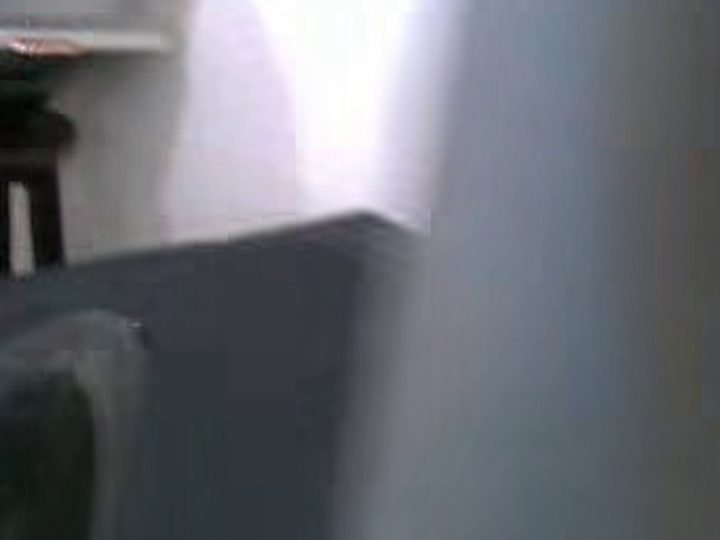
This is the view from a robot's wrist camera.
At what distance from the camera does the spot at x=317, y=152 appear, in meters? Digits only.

0.794

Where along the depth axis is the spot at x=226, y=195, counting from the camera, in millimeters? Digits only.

863

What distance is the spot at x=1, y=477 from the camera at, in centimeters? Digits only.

6.9

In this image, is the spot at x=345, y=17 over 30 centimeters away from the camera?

yes

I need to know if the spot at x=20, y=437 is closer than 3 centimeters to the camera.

no

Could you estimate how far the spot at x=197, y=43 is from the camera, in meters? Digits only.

0.849

